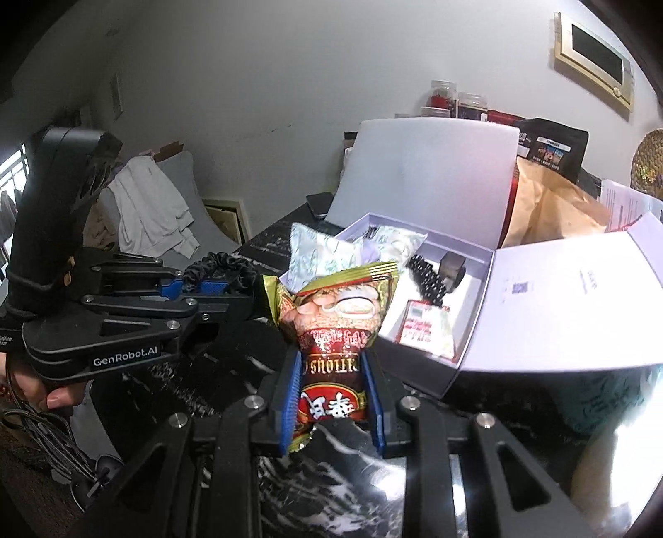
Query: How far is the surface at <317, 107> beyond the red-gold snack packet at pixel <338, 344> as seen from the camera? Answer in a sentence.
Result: From the viewpoint, the surface at <317, 107> is farther than the red-gold snack packet at pixel <338, 344> by approximately 0.487m.
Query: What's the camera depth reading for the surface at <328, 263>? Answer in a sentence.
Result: The distance between the camera and the surface at <328, 263> comes out to 0.299m.
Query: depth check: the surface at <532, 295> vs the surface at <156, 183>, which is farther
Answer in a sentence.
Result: Of the surface at <532, 295> and the surface at <156, 183>, the more distant from the viewpoint is the surface at <156, 183>.
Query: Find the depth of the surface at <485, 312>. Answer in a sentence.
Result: The estimated depth of the surface at <485, 312> from the camera is 0.224m.
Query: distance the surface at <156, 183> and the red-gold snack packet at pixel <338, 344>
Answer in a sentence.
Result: Between the surface at <156, 183> and the red-gold snack packet at pixel <338, 344>, the distance is 1.047m.
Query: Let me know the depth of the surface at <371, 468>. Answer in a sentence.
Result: The depth of the surface at <371, 468> is 0.180m.
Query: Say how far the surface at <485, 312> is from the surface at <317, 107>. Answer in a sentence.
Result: The estimated distance from the surface at <317, 107> to the surface at <485, 312> is 0.674m.
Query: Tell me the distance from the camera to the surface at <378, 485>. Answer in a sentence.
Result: Seen from the camera, the surface at <378, 485> lies at a depth of 0.167m.
